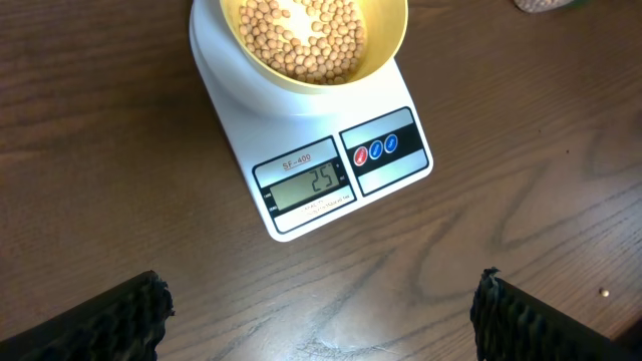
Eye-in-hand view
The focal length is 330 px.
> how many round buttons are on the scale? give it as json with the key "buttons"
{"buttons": 3}
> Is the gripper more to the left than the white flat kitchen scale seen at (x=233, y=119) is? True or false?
False
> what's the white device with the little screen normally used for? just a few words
weighing food or ingredients
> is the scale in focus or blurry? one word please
focus
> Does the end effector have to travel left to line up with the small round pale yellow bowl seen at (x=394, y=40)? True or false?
False
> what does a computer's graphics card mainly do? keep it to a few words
renders images for the display
